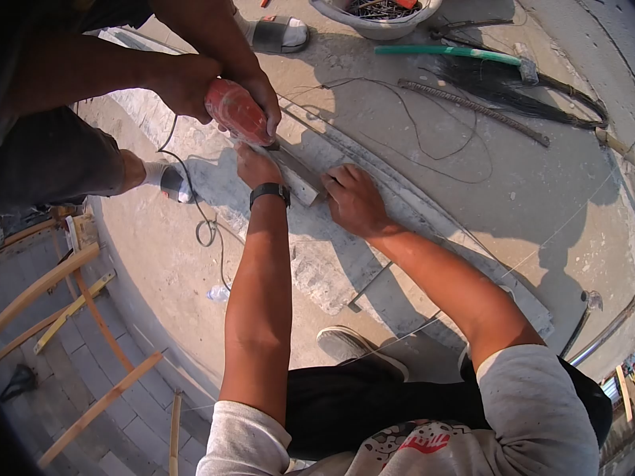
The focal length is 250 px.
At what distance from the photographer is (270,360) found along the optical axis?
264mm

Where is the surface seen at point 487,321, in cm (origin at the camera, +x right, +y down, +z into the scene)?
(19.1, 9.5, 21.6)

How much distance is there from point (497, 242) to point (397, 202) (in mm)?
251

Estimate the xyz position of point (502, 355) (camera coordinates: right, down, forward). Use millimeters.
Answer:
(185, 121, 174)

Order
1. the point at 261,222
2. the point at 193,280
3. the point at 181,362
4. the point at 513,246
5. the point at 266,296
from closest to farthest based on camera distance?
the point at 266,296
the point at 261,222
the point at 513,246
the point at 193,280
the point at 181,362

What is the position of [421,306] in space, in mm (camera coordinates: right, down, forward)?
(222, 148, 480)

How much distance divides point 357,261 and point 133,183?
1.858 feet

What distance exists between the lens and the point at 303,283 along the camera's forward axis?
0.549 m

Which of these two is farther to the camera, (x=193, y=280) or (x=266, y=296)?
(x=193, y=280)

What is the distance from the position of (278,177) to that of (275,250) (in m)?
0.126

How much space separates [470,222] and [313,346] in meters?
0.544

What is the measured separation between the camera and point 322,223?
49.8cm

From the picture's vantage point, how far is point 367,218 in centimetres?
40.6

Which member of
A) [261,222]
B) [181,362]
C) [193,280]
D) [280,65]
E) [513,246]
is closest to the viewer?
[261,222]

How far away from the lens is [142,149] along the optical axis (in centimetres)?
72.3

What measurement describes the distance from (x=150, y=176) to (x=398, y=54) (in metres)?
0.704

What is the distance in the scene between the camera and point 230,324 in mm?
288

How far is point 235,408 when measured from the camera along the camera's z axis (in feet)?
0.671

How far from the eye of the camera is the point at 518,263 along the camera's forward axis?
41.1cm

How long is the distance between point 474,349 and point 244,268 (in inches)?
12.45

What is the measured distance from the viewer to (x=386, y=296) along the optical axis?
50.5 cm

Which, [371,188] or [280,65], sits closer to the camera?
[371,188]

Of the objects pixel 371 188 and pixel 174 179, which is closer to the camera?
pixel 371 188
